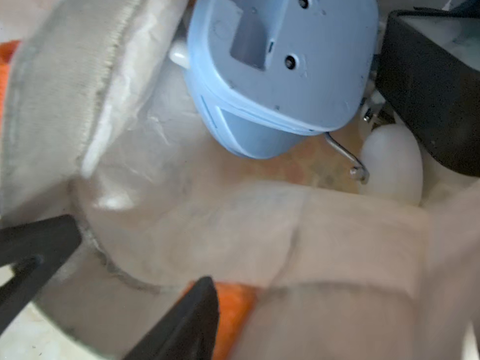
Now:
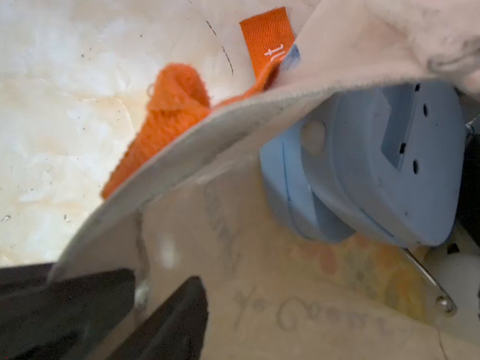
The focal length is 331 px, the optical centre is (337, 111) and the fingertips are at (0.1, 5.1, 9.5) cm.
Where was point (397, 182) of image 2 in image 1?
[260, 81]
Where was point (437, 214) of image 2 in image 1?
[332, 101]
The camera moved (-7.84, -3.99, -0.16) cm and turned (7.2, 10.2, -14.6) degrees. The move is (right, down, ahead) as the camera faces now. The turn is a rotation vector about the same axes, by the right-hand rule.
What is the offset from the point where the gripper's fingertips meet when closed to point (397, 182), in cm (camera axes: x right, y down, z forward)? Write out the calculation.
Same point in image 1: (260, 81)
Lens distortion: small
Corrected for the turn = (260, 81) rotated by (-7.2, -10.2, 14.6) degrees = (201, 95)
Parallax in x = 201 − 397 = -196 px
Pixels from centre = 201 − 337 = -136 px
Depth = (focal length × move right − pixels from centre × move ahead) / parallax = (331 × (-7.84) − (-136) × (-0.16)) / (-196) = (-2595.04 − 21.76) / (-196) = -2616.8 / (-196) = 13.4 cm
Right of the camera ≈ 2.4 cm
Down from the camera ≈ 2.7 cm
Offset = (right, down, depth) − fingertips = (2.4, 2.7, 13.4) − (0.1, 5.1, 9.5) = (2.3, -2.4, 3.9) cm
If I closed now, would that point be between the fingertips? no
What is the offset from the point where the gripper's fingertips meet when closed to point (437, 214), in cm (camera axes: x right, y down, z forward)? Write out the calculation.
Same point in image 1: (332, 101)
Lens distortion: small
Corrected for the turn = (332, 101) rotated by (-7.2, -10.2, 14.6) degrees = (270, 134)
Parallax in x = 270 − 437 = -167 px
Pixels from centre = 270 − 337 = -67 px
Depth = (focal length × move right − pixels from centre × move ahead) / parallax = (331 × (-7.84) − (-67) × (-0.16)) / (-167) = (-2595.04 − 10.72) / (-167) = -2605.76 / (-167) = 15.6 cm
Right of the camera ≈ 4.7 cm
Down from the camera ≈ 4.5 cm
Offset = (right, down, depth) − fingertips = (4.7, 4.5, 15.6) − (0.1, 5.1, 9.5) = (4.6, -0.6, 6.1) cm
If I closed now, would that point be between the fingertips? no
